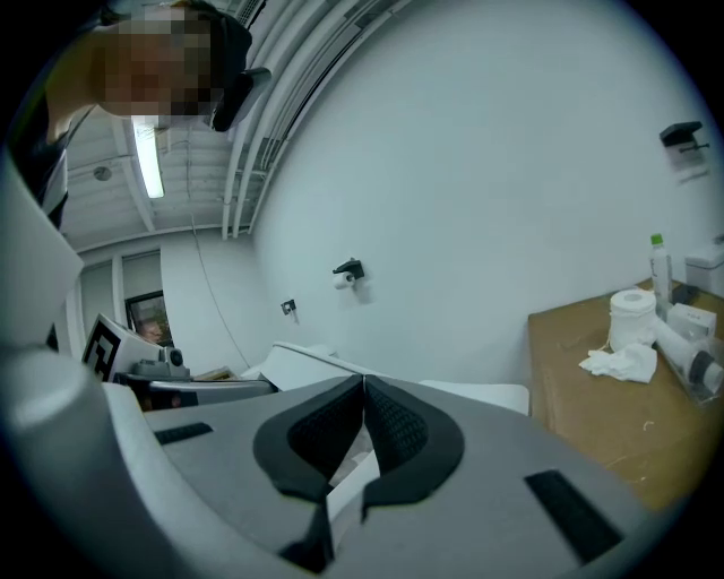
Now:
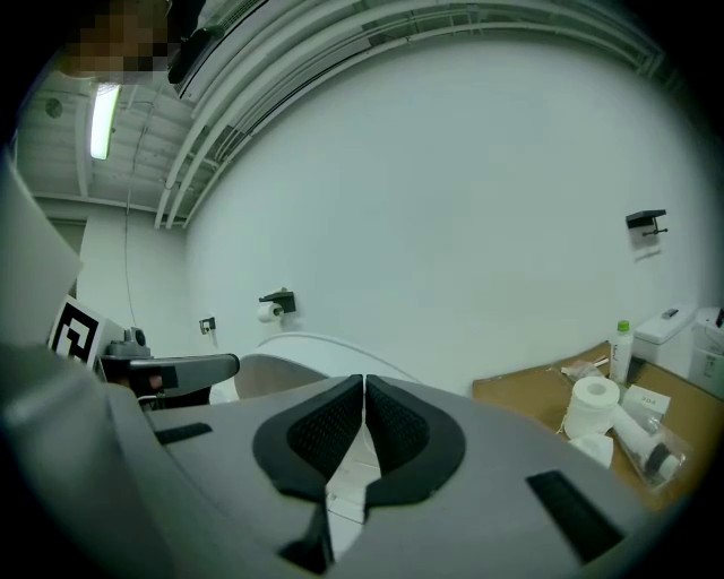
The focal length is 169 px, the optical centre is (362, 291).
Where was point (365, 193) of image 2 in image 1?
[405, 163]
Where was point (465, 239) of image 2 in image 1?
[501, 182]
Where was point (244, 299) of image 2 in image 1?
[318, 275]
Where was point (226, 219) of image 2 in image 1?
[288, 216]
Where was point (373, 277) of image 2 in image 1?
[426, 232]
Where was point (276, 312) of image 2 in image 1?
[349, 279]
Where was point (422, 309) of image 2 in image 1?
[473, 252]
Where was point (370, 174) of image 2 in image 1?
[405, 145]
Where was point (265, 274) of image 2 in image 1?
[333, 251]
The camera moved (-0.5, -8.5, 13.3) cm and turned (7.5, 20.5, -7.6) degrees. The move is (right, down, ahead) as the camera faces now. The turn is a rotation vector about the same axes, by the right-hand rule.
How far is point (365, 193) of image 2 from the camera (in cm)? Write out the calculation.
Match in image 1: (405, 163)
Lens distortion: too large to triangulate
Depth ≈ 64.5 cm
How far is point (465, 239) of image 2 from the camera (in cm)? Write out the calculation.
Match in image 1: (501, 182)
Lens distortion: too large to triangulate
Depth ≈ 50.6 cm
